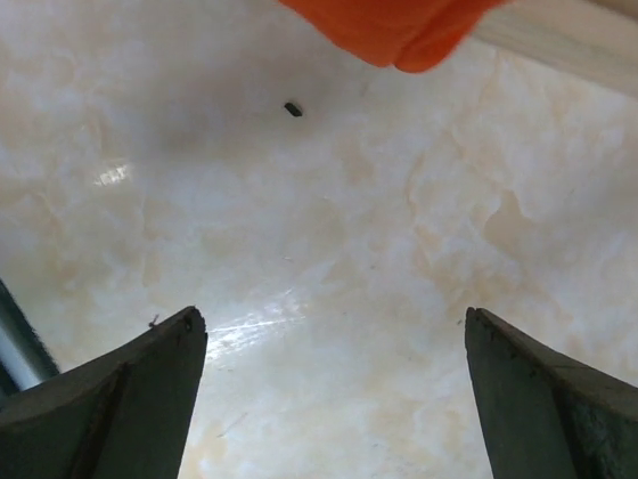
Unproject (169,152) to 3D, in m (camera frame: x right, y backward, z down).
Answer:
(-0.067, -0.223, -0.039)

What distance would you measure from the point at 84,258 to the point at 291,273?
97 millimetres

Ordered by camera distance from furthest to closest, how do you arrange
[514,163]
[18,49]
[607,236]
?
[607,236] > [514,163] > [18,49]

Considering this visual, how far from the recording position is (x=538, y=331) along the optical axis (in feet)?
0.995

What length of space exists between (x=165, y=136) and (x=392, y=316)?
0.496 ft

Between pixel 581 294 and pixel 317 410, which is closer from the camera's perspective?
pixel 317 410

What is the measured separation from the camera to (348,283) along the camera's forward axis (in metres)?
0.263

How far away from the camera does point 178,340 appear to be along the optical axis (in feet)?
0.407

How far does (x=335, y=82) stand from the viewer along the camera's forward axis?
23.2 cm

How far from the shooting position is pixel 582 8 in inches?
7.80

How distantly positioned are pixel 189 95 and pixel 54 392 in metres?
0.166

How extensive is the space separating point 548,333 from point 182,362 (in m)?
0.256

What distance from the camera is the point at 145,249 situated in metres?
0.233

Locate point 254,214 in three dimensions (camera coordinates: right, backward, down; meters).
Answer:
(-0.031, -0.240, -0.012)

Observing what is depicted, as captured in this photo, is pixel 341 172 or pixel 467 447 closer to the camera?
pixel 341 172

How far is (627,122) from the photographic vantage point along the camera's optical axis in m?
0.276

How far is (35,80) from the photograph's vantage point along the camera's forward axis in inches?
8.01

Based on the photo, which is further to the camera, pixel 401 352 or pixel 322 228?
pixel 401 352

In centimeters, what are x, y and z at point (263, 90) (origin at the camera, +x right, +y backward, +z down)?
(-2.5, -22.5, -6.8)

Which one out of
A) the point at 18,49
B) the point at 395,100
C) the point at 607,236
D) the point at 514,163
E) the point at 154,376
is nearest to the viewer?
the point at 154,376

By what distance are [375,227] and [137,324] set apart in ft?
0.421

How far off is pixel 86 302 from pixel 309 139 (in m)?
0.130

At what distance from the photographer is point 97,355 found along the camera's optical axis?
0.237 m
